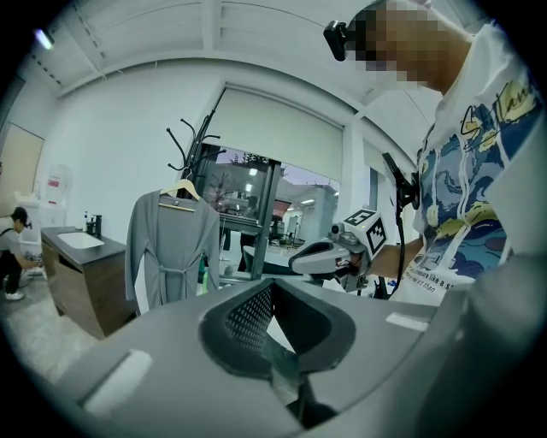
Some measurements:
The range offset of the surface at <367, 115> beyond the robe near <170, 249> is 23.9 inches.
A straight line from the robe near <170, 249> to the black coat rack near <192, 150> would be 22.0 inches long.
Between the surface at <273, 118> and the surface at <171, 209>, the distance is 49.1 inches.
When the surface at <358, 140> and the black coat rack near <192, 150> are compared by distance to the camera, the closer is the black coat rack near <192, 150>.
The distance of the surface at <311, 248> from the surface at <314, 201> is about 54.1 inches.
